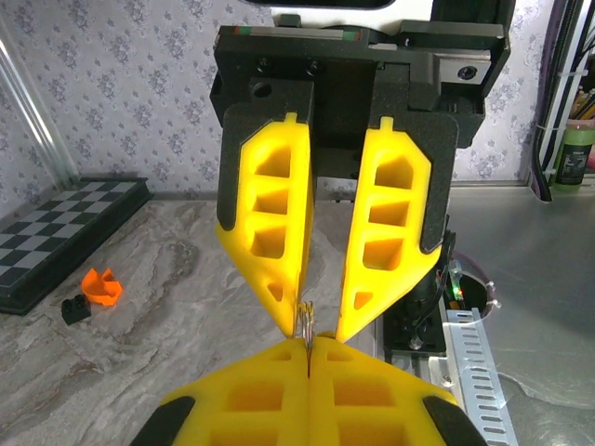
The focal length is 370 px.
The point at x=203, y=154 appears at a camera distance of 79.3 centimeters.
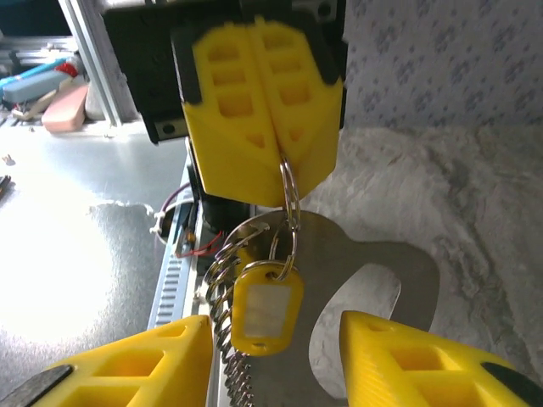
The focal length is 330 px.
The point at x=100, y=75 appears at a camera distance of 63.2 centimeters.
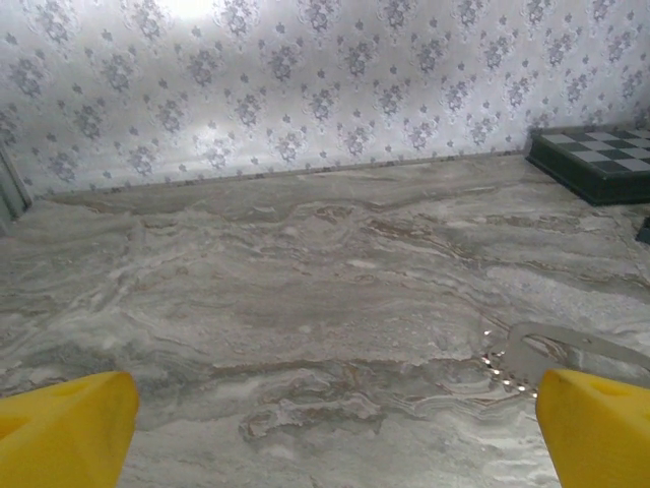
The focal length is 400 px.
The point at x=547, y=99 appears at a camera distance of 70.6 centimeters.
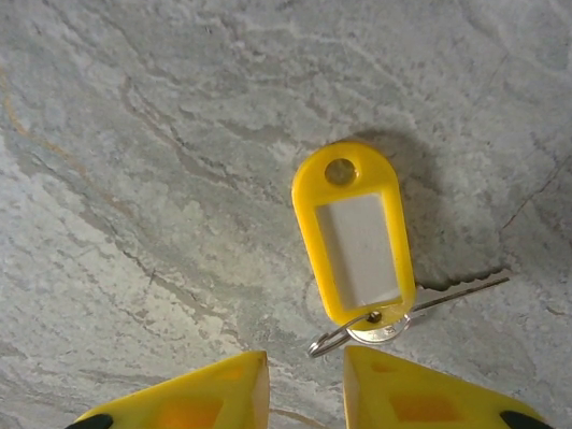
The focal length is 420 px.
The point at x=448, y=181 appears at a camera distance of 8.7 centimeters.
